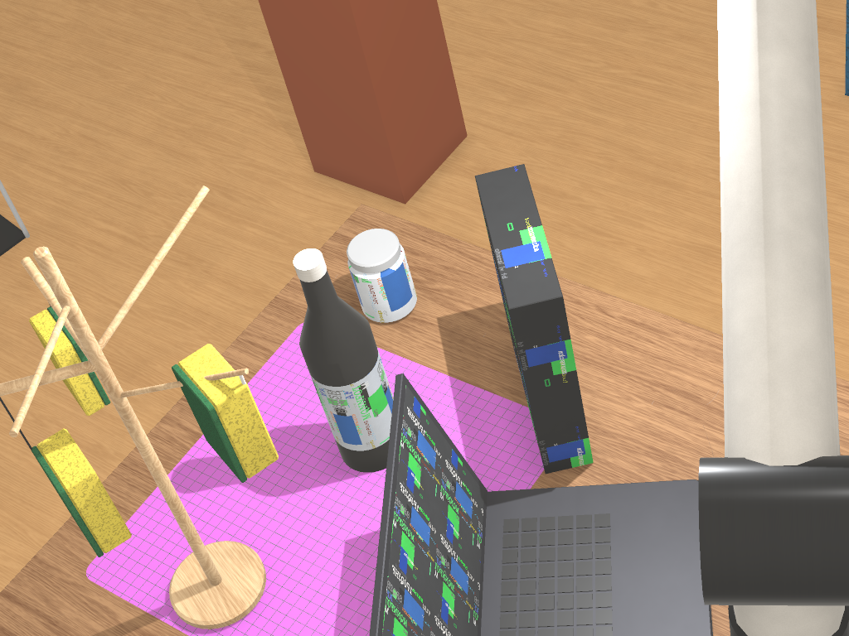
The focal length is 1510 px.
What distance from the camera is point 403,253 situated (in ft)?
5.845

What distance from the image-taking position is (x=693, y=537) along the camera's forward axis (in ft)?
5.009

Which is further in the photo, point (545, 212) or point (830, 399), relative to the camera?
point (545, 212)

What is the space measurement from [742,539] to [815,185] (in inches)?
9.15

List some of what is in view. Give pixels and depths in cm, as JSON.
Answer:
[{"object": "jar", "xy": [381, 275], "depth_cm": 176.3}]

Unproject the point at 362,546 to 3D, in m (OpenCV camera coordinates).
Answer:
(-0.066, 0.244, 1.611)

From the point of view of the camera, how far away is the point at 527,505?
1.592m

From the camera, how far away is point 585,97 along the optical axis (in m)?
3.354

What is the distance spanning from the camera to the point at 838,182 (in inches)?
119.20

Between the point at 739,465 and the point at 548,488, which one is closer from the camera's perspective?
the point at 739,465

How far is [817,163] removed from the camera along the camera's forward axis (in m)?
0.910

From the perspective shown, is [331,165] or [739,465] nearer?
[739,465]

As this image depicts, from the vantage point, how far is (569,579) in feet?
4.989

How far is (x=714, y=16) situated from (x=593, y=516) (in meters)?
2.147

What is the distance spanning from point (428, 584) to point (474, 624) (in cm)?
10.7

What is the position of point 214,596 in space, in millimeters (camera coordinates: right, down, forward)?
(-220, 292, 1588)

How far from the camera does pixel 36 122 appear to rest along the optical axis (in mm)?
3684

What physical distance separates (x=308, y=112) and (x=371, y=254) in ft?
4.893
